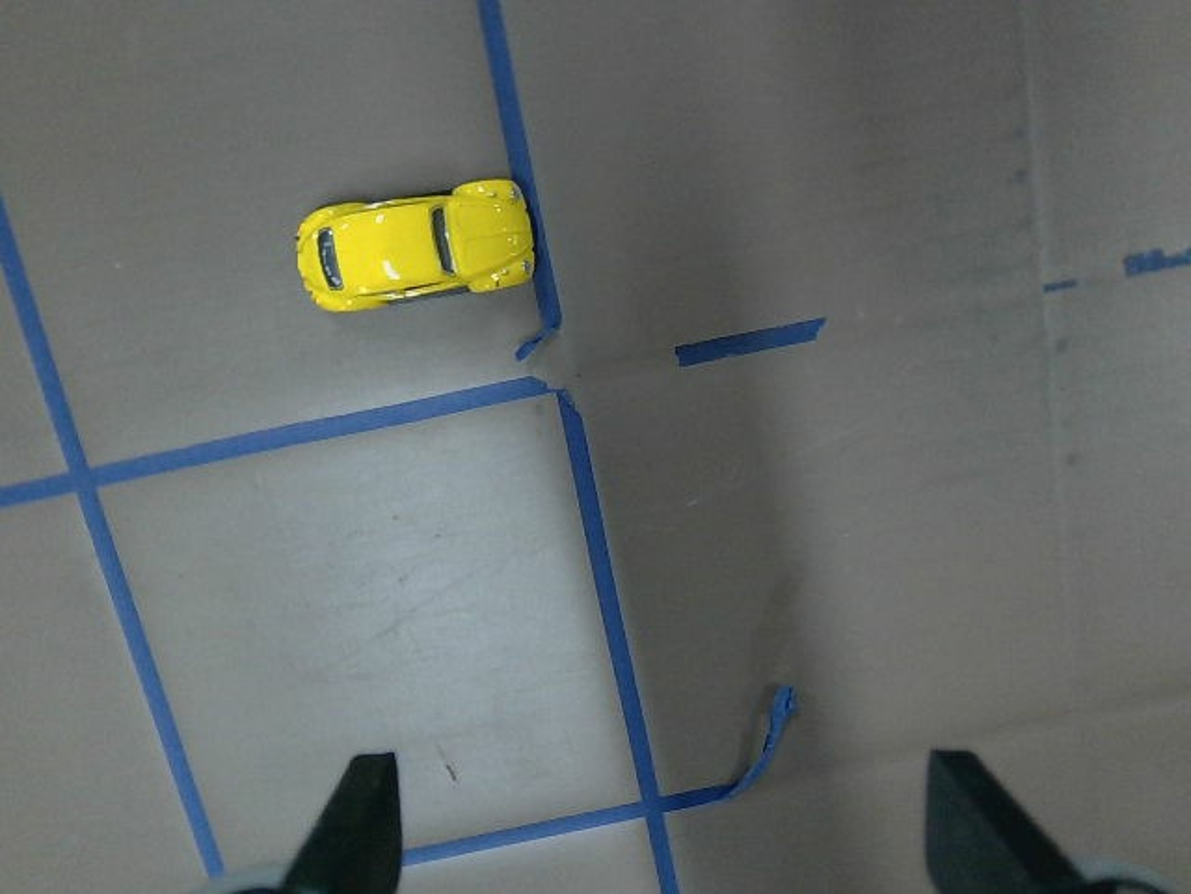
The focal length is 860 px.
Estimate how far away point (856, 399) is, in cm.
43.5
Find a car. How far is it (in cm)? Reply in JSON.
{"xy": [369, 256], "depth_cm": 37.6}
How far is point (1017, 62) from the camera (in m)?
0.403
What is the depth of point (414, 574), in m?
0.446
